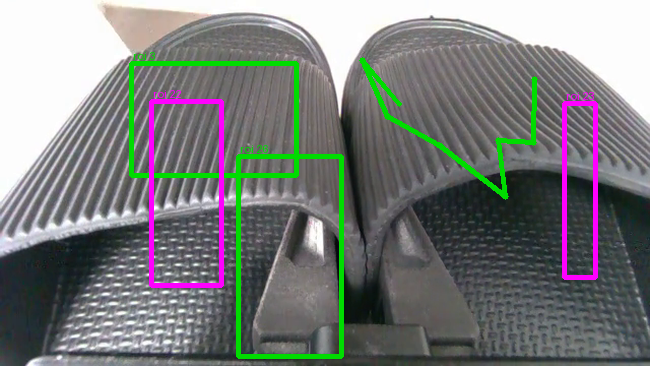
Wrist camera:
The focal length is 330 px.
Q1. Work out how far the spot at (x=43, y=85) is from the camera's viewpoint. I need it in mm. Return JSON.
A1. {"result_mm": 243}

